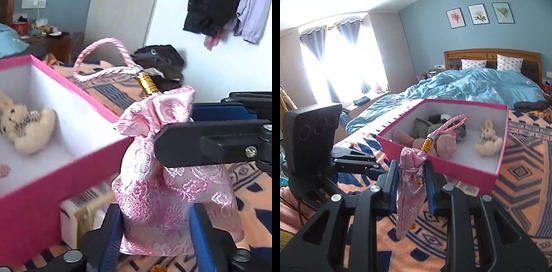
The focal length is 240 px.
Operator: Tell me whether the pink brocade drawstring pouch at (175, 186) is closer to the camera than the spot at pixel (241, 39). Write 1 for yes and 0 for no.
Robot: 1
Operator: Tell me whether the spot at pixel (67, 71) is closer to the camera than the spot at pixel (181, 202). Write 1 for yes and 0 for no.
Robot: 0
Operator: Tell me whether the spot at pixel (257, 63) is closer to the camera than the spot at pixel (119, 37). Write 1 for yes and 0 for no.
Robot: 1
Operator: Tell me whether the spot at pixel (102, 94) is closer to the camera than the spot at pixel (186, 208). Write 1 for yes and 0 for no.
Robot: 0
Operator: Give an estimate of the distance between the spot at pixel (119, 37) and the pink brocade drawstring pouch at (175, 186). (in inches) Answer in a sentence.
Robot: A straight line from the spot at pixel (119, 37) to the pink brocade drawstring pouch at (175, 186) would be 85.9 inches long.
